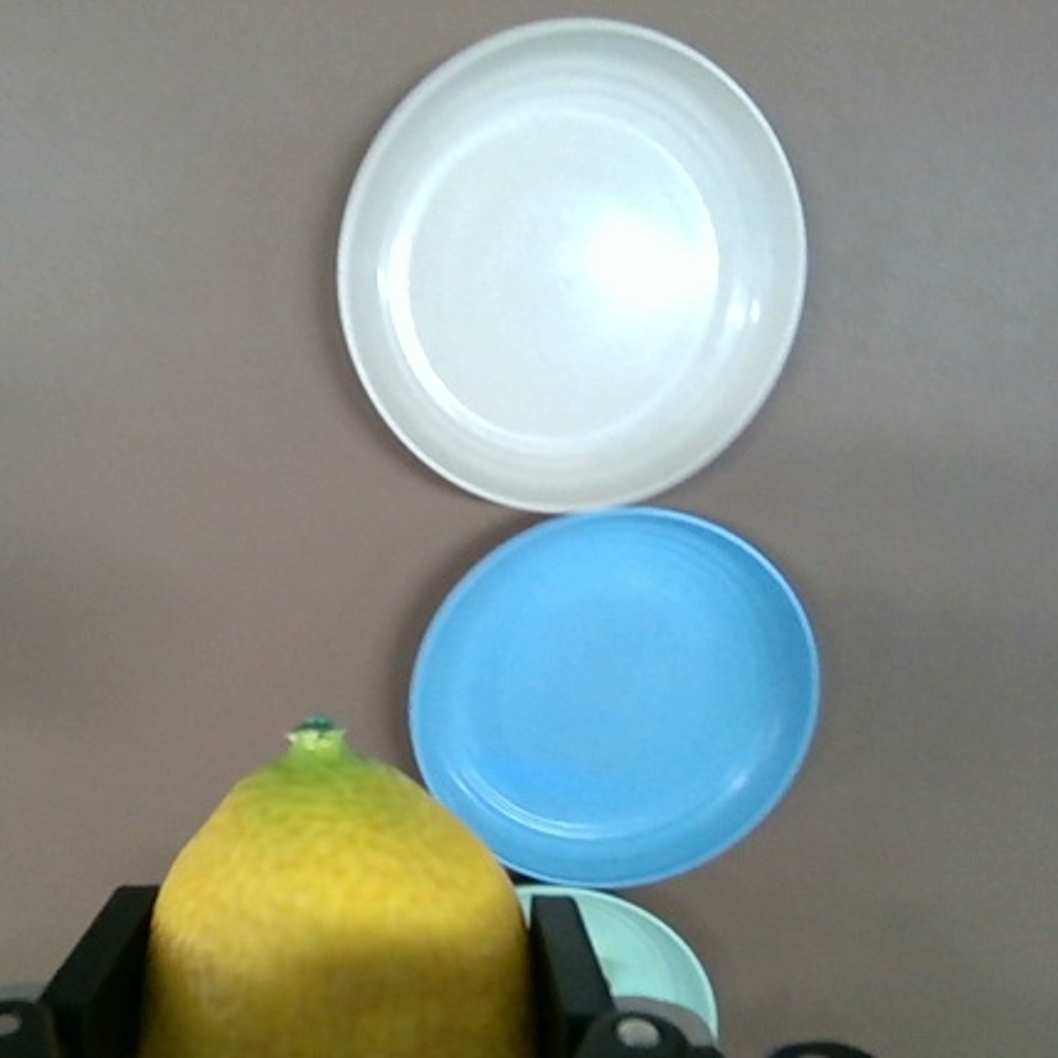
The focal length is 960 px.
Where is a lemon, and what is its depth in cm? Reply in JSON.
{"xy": [339, 1037], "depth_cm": 12.5}
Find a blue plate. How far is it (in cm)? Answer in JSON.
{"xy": [612, 704], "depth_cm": 48.0}
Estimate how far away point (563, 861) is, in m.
0.495
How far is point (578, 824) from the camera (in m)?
0.496
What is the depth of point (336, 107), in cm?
40.4
